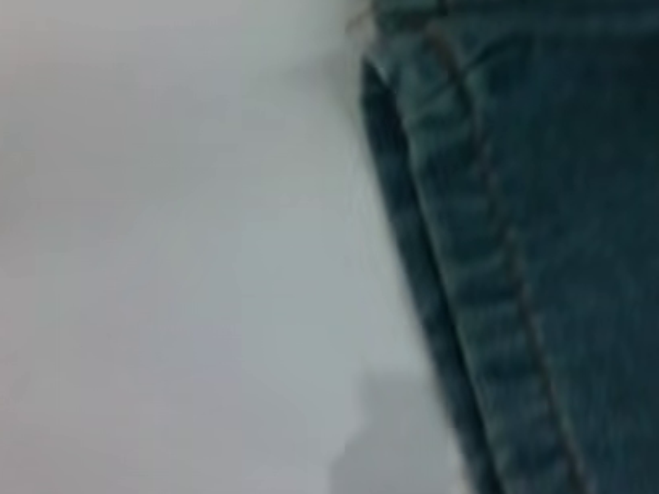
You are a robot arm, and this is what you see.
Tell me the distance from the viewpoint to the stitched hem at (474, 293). Its depth is about 22.7 centimeters.
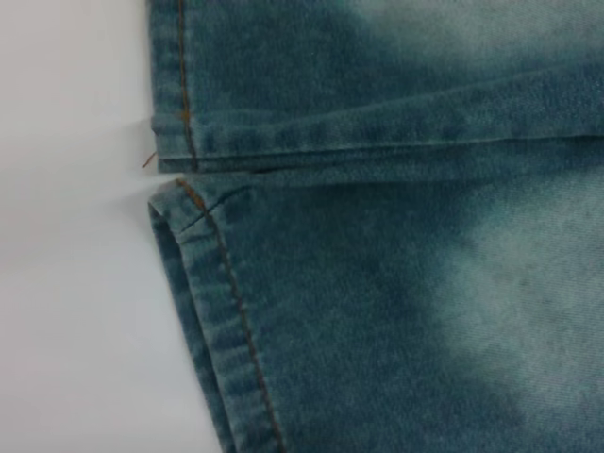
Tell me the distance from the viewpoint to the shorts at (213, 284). Its depth is about 22.8 centimeters.
